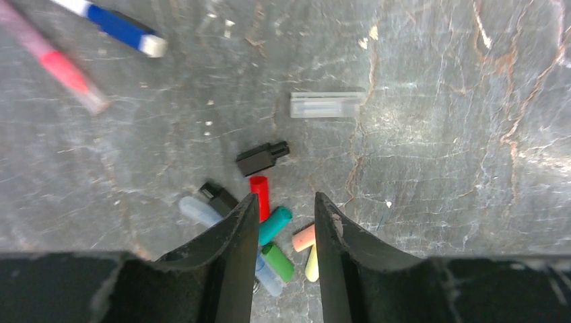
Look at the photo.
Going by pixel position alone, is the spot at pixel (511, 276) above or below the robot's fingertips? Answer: Below
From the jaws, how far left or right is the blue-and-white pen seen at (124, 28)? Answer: Left by 86 mm
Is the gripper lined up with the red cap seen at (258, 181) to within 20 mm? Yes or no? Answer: No
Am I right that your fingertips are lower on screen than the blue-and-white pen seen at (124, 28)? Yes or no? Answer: Yes
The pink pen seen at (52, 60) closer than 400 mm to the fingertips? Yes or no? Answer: Yes
